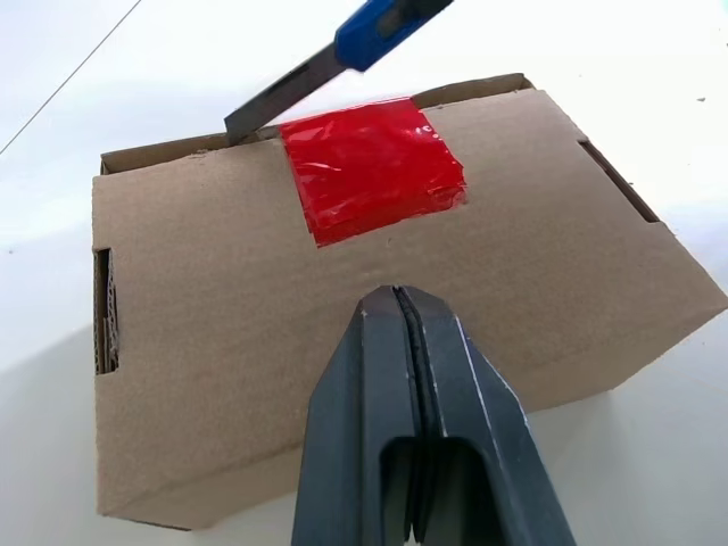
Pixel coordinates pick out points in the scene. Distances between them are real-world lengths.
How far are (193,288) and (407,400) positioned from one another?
66 millimetres

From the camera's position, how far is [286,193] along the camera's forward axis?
4.87 inches

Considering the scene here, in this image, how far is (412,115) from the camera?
0.141 metres

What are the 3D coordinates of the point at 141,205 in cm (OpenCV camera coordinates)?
(-6.0, -1.9, 12.1)

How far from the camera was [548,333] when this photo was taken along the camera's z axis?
10.0 centimetres

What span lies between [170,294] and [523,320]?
0.268 ft

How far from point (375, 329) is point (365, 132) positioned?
0.079 meters

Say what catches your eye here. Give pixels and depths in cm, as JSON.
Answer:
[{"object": "tape", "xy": [371, 165], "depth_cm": 12.8}]

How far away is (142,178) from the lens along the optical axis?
127mm

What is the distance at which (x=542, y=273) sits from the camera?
110 mm

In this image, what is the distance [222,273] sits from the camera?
10.8 centimetres

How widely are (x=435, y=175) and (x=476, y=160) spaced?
0.051ft

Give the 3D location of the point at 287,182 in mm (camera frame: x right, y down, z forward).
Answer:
(-21, -26, 126)

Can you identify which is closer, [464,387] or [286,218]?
[464,387]

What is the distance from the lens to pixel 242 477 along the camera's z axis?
0.301 feet

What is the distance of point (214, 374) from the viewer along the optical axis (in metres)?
0.094

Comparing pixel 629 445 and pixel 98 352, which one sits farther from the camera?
pixel 629 445

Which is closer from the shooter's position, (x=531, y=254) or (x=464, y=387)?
(x=464, y=387)
